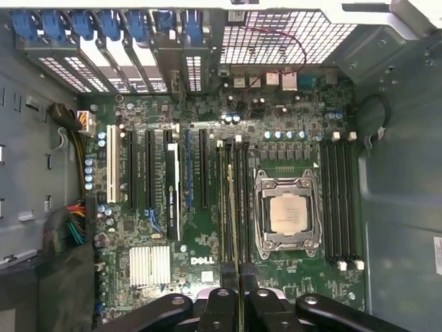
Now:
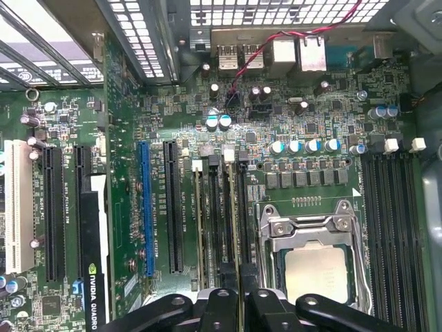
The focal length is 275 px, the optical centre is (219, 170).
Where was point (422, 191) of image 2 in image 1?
[357, 165]
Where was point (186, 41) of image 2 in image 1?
[215, 70]
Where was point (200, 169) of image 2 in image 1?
[222, 145]
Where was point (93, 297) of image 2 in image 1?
[171, 202]
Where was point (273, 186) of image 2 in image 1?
[264, 159]
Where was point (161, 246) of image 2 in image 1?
[195, 193]
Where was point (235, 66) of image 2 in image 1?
[243, 85]
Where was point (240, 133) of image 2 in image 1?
[245, 126]
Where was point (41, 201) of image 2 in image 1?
[123, 163]
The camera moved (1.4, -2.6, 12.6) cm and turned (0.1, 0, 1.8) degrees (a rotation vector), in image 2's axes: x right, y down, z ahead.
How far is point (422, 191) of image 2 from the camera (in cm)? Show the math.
In image 1: (357, 165)
Lens distortion: small
With the camera's turn undone = (357, 165) rotated by (-0.1, 0, -1.8) degrees = (357, 161)
Disparity in x = 357 − 422 = -65 px
Pixels from centre = 357 − 219 = 138 px
Depth = (focal length × move right − pixels from centre × move ahead) ÷ disparity = (275 × 1.4 − 138 × 12.6) ÷ (-65) = (385 − 1738.8) ÷ (-65) = -1353.8 ÷ (-65) = 20.8 cm
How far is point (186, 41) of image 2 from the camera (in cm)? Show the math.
In image 1: (215, 70)
Lens distortion: small
With the camera's turn undone = (215, 70) rotated by (-0.1, 0, -1.8) degrees = (212, 71)
Disparity in y = 71 − 41 = 30 px
Pixels from centre = 71 − 170 = -99 px
Depth = (focal length × move down − pixels from centre × move ahead) ÷ disparity = (275 × (-2.6) − (-99) × 12.6) ÷ 30 = (-715 − (-1247.4)) ÷ 30 = 532.4 ÷ 30 = 17.7 cm
